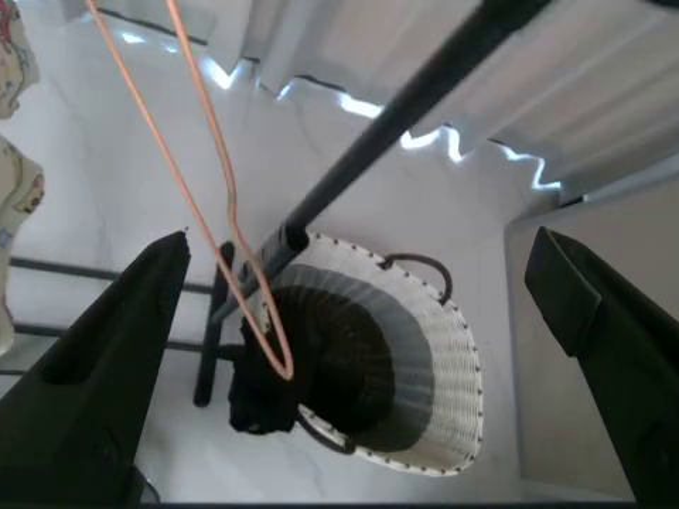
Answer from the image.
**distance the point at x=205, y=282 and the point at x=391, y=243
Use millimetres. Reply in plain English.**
I get 555 mm.

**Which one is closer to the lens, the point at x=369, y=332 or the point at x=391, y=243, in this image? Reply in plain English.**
The point at x=369, y=332 is closest.

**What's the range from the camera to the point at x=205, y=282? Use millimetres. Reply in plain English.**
1150 mm, roughly.

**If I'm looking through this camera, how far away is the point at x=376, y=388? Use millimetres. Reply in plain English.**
The depth is 1145 mm.

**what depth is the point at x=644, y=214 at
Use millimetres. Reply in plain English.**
I'd estimate 1197 mm.

